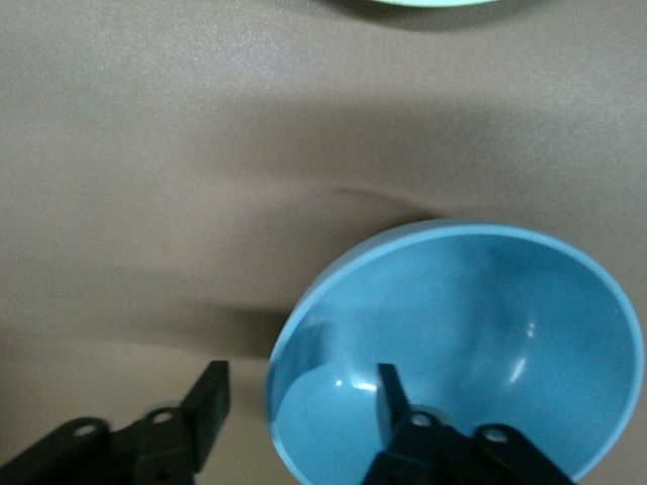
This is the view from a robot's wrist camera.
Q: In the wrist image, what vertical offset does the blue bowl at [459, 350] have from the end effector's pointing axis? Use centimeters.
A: 1.0 centimeters up.
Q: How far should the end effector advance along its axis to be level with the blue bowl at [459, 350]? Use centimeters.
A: 2.5 centimeters.
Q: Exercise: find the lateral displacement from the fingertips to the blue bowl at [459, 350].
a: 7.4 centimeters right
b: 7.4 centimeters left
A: a
